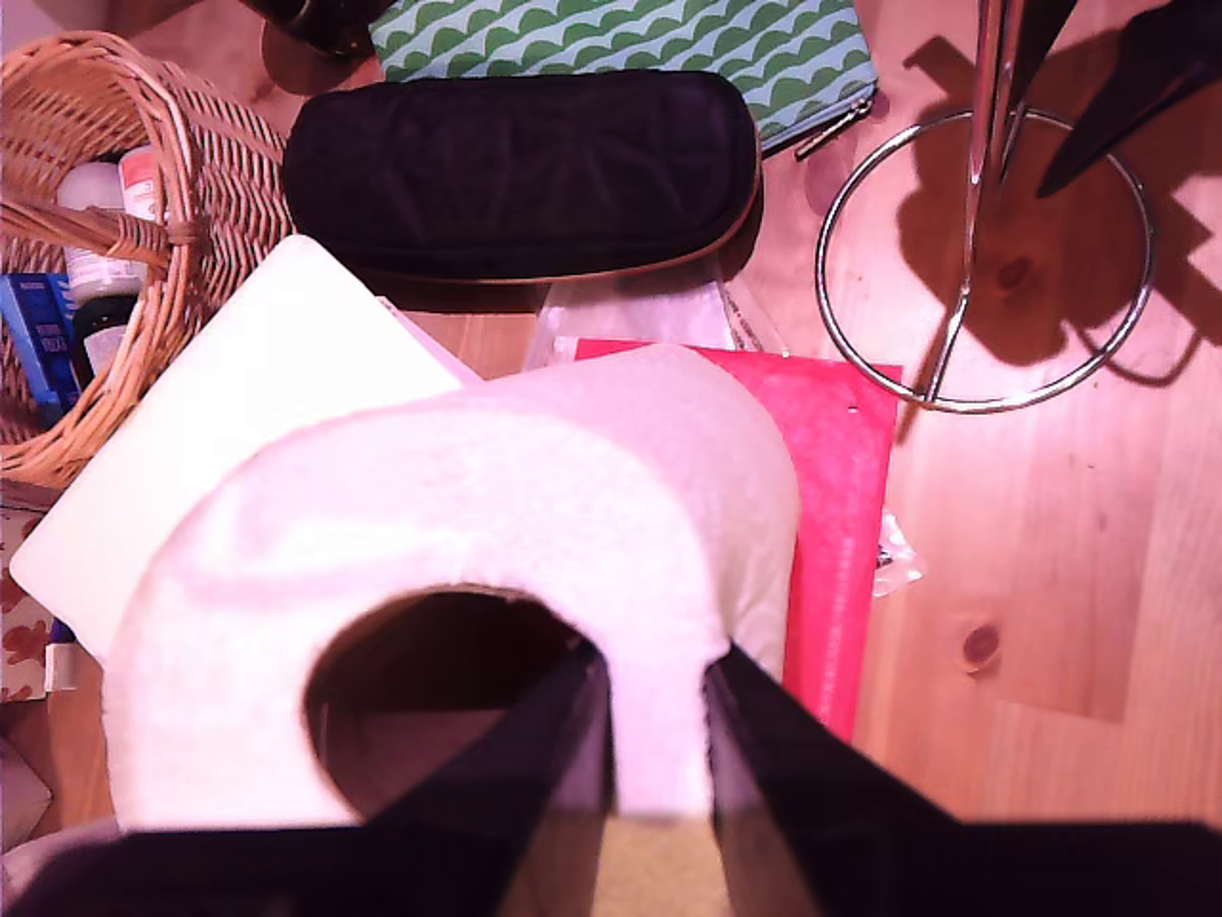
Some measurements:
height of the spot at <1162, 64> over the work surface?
It's 0.129 metres up.
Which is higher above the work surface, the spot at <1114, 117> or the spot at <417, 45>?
It's the spot at <1114, 117>.
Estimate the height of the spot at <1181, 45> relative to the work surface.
It's 0.131 metres up.
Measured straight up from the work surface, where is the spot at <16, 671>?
It's 0.028 metres up.
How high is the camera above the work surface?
It's 0.397 metres up.
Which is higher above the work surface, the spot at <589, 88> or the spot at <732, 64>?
The spot at <589, 88> is higher.
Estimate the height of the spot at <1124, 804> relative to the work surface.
It's 0.000 metres up.
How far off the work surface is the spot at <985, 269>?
Its height is 0.000 metres.
